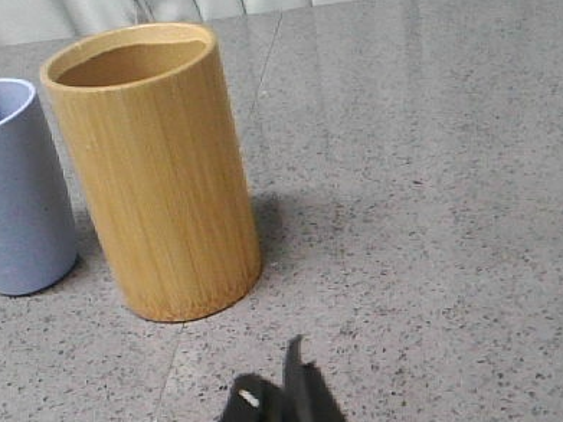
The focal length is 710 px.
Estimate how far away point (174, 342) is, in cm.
35.6
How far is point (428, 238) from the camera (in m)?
0.39
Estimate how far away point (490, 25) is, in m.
0.62
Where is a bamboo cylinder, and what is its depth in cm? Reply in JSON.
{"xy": [137, 91], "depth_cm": 29.5}
